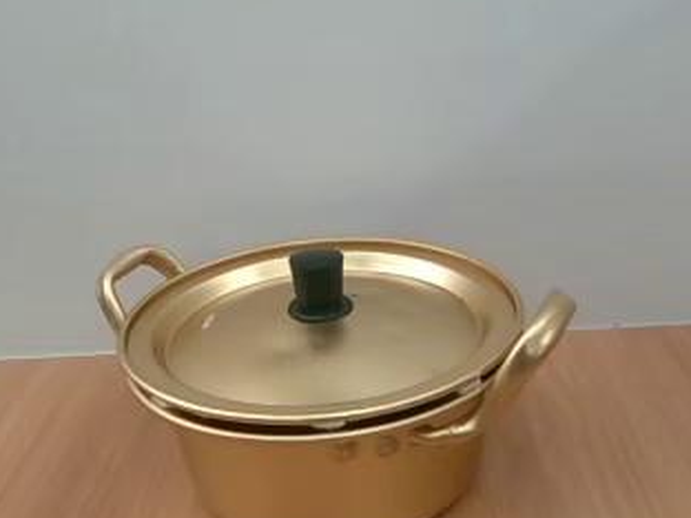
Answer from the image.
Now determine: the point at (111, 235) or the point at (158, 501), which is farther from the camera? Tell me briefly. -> The point at (111, 235), I'd say.
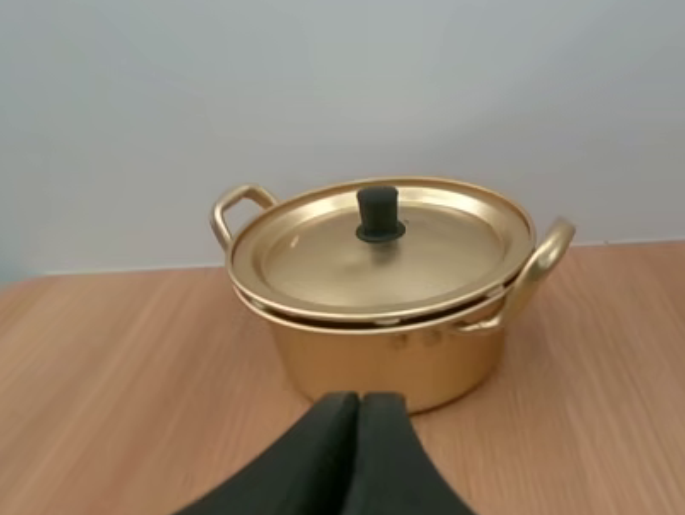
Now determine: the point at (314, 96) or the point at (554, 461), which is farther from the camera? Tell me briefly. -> The point at (314, 96), I'd say.
